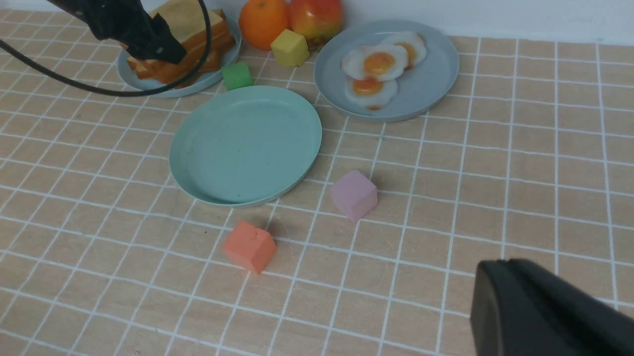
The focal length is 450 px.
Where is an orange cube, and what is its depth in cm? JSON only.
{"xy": [249, 247], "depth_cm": 44.0}
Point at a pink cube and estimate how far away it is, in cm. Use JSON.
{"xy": [353, 192], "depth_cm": 46.0}
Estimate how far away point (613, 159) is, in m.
0.478
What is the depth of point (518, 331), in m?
0.084
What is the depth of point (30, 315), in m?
0.472
